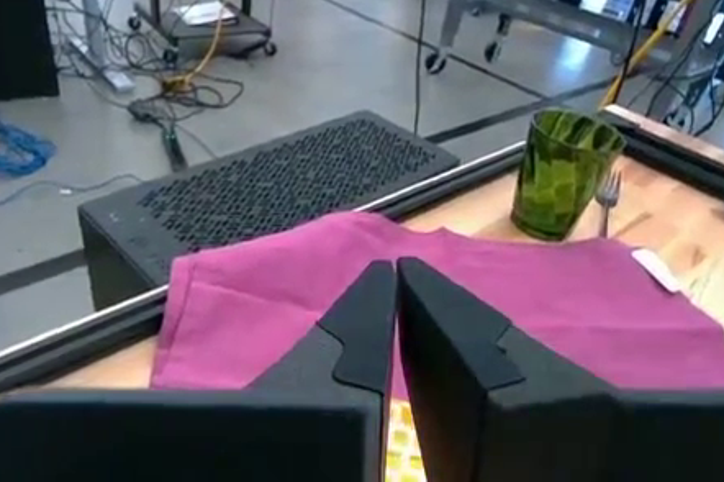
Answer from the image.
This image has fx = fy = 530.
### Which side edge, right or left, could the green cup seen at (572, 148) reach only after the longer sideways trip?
left

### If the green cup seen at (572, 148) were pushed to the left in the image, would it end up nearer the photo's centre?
yes

